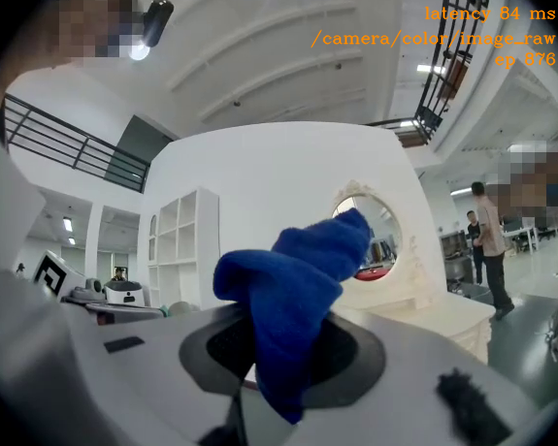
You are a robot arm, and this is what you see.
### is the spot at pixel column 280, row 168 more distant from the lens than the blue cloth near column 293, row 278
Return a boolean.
true

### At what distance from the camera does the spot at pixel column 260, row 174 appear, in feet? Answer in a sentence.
It's roughly 4.2 feet from the lens.

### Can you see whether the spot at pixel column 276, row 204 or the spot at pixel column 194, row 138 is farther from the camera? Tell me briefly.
Farther: the spot at pixel column 194, row 138

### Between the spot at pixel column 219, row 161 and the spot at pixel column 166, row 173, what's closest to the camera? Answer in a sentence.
Pretty sure it's the spot at pixel column 219, row 161.

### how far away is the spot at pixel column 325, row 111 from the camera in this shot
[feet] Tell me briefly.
Maybe 13.0 feet.

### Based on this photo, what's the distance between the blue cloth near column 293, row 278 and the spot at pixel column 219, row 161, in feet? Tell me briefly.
Approximately 5.9 feet.

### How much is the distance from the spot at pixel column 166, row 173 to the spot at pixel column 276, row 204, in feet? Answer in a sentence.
It's about 7.3 feet.

